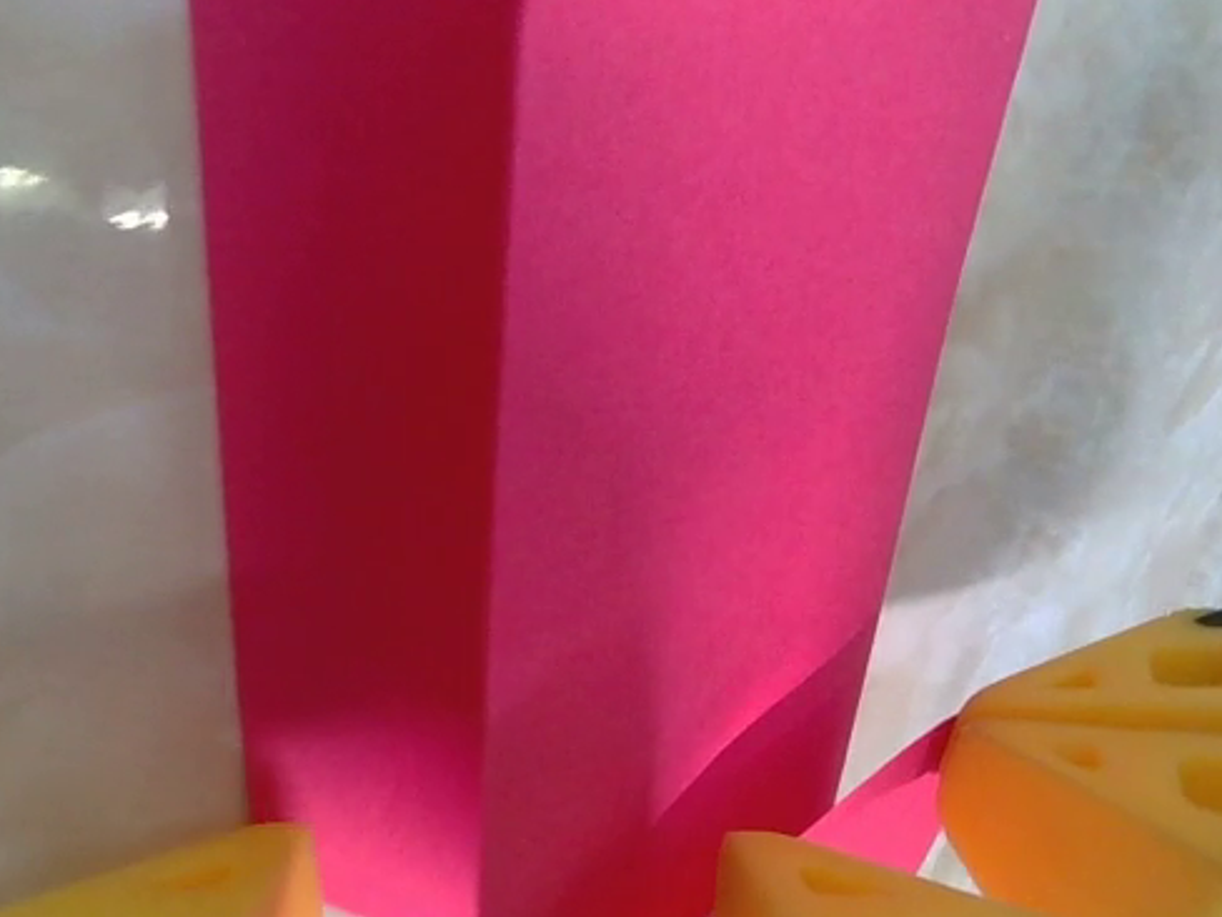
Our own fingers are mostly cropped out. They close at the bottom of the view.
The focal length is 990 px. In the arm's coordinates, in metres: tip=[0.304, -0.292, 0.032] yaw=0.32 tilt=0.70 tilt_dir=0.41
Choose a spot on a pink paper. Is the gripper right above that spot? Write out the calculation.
Pink paper: pixel (594, 194)
Spot straight below the gripper: (518, 874)
Offset right in the image ~ 0.008 m
Offset up in the image ~ 0.062 m
Image right, in the arm's axes = (cos(yaw), sin(yaw)) = (cos(0.32), sin(0.32)) = (0.949, 0.315)
Image up, in the arm's axes = (-sin(yaw), cos(yaw)) = (-0.315, 0.949)
Move = offset right * image right + offset up * image up = 0.008 * (0.949, 0.315) + 0.062 * (-0.315, 0.949) = (-0.012, 0.061) m
Target = tip + move = (0.304, -0.292) + (-0.012, 0.061) = (0.292, -0.231) m
Length of the move = sqrt((-0.012)**2 + 0.061**2) = 0.062 m
Lined up (within 0.02 m)? 0.062 >= 0.02, so no
